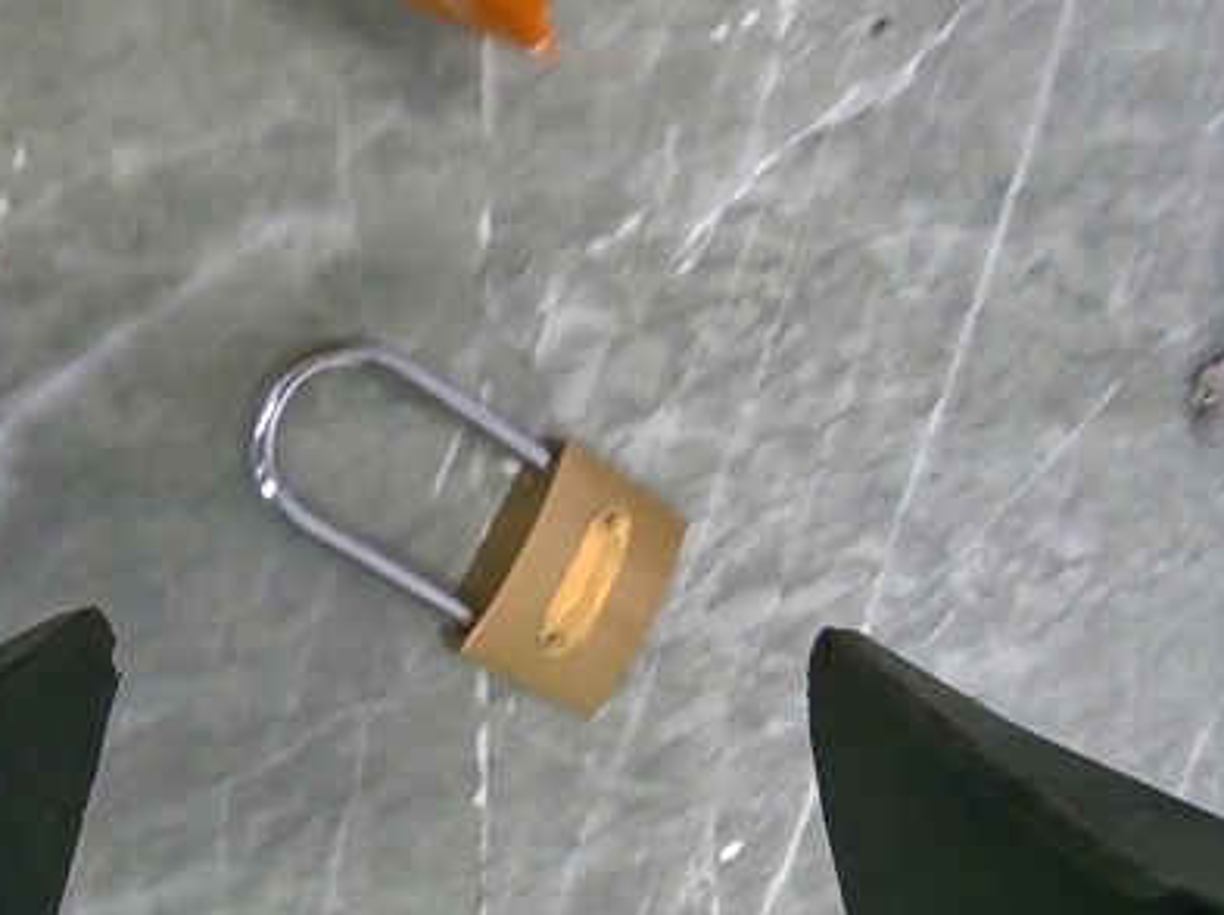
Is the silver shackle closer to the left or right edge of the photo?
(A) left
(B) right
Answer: A
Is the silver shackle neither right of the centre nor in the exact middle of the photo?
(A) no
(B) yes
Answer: B
